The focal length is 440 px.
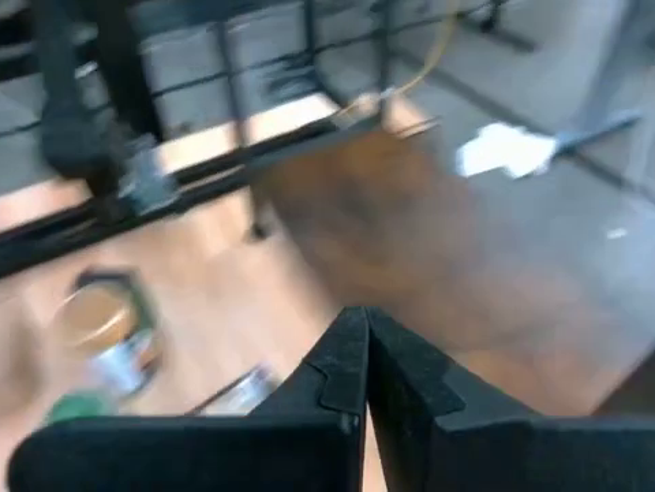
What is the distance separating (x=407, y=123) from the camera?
1.951m

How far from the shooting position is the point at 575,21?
315.3 centimetres

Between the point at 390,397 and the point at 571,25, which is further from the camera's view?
the point at 571,25

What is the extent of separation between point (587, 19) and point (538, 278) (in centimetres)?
365.2

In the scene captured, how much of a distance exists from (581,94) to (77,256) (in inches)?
104.74

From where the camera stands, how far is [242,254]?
1.888 feet

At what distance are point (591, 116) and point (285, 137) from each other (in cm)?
186.9

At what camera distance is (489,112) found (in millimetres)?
2327

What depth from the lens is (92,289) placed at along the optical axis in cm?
39.7

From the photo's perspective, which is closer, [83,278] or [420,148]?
[83,278]

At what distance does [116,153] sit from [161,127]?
448 millimetres

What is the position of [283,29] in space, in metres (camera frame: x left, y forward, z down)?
(0.317, 3.130, -1.539)

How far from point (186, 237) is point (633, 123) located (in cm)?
244.5

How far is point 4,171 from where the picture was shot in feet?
6.541

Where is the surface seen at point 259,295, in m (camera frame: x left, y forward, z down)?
(0.081, 0.528, 0.060)

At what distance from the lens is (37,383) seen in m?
0.455

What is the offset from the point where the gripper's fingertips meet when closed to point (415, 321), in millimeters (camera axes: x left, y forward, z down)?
(-62, 251, 43)

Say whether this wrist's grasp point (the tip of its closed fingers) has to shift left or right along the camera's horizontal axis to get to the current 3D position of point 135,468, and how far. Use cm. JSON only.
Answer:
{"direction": "left", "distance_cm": 2.5}

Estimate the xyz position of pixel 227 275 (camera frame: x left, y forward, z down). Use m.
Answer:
(0.126, 0.552, 0.037)

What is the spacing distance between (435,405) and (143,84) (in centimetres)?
98.5

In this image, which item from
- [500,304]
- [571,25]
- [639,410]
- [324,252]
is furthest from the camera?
[571,25]

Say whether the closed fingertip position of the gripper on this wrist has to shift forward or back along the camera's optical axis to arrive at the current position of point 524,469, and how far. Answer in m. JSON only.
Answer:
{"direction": "back", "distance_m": 0.072}

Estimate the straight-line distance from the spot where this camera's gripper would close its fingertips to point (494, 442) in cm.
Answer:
6.8

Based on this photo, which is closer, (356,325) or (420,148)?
(356,325)

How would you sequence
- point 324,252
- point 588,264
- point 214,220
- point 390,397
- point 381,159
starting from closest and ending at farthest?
point 390,397, point 324,252, point 381,159, point 214,220, point 588,264

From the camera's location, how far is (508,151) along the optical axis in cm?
199.9

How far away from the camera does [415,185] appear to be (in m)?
0.479
